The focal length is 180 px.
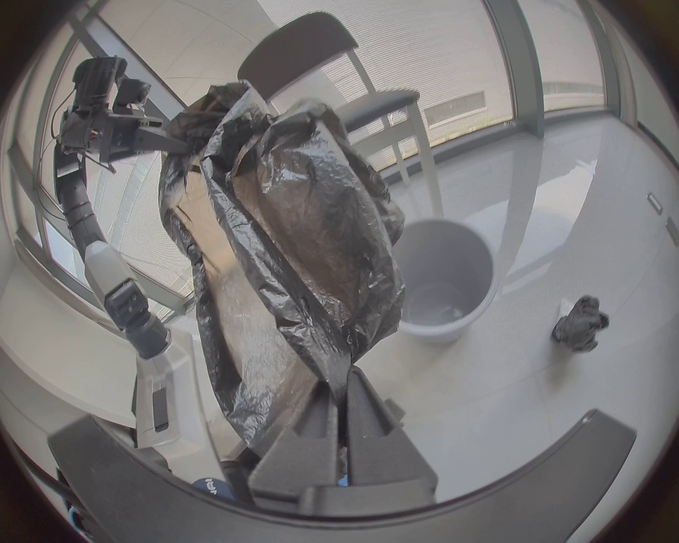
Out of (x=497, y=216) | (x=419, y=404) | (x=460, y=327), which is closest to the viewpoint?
(x=460, y=327)

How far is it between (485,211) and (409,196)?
322 mm

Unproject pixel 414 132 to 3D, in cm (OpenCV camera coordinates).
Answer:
(15.6, -28.9, 30.8)

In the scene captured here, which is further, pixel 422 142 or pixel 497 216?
pixel 497 216

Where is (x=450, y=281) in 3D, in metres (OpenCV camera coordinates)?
(0.293, 0.025, 0.439)

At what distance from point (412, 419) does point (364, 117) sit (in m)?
0.65

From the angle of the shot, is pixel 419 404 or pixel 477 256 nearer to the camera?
pixel 477 256

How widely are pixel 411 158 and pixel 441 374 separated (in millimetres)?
891

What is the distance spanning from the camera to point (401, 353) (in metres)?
0.45

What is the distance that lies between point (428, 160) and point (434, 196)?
0.10 meters

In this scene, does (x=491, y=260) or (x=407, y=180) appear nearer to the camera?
(x=491, y=260)

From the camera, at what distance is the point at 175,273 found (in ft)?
3.77

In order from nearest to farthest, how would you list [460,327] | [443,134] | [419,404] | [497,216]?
[460,327]
[419,404]
[497,216]
[443,134]

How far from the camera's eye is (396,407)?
1.073ft

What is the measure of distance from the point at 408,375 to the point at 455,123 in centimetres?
110.2

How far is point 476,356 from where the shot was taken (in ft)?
1.14

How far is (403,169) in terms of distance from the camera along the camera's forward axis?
725 millimetres

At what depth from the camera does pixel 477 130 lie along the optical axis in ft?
2.12

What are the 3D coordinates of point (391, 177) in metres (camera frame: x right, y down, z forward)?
(0.248, -0.448, 0.794)

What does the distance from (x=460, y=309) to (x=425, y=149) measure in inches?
15.43

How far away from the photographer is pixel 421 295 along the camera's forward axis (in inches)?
19.48

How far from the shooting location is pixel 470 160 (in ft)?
2.16

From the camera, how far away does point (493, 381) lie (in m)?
0.30
